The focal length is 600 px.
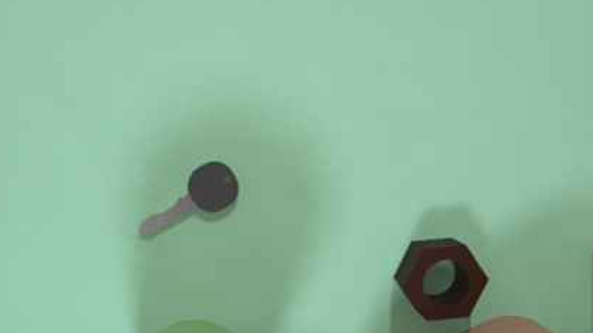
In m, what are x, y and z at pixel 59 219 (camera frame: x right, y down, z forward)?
(-0.127, 0.028, 0.310)

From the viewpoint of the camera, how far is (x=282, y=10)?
31.6 cm

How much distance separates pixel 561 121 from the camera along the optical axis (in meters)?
0.337

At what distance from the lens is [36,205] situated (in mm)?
308

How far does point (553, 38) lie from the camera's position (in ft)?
1.094

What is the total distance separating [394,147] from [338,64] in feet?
0.176

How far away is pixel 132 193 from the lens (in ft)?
1.028

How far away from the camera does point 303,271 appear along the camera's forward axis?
0.327 meters

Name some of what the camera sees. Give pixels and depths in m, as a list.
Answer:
- key (199,195): 0.314 m
- nut (459,289): 0.326 m

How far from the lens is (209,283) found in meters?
0.322

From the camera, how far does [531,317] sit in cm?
34.4

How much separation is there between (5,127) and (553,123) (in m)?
0.291

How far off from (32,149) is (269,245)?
0.136 m

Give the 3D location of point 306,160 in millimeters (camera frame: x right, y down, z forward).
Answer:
(5, -3, 323)
